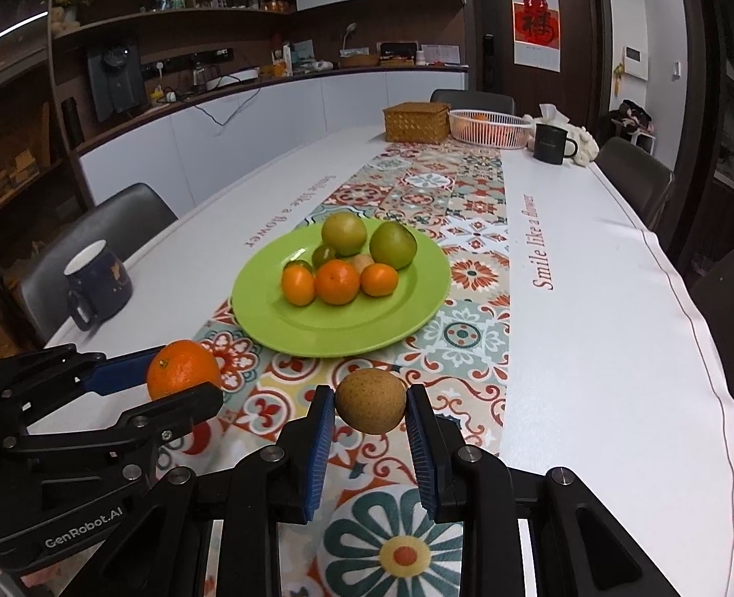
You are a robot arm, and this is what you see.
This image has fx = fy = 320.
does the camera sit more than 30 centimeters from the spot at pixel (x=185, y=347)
No

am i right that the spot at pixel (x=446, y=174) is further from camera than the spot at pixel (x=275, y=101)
No

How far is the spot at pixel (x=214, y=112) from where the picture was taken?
103.3 centimeters

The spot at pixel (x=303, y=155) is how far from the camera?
77.9 centimeters

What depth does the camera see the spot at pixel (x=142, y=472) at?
7.3 centimeters

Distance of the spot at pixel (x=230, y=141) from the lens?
116.6 centimeters

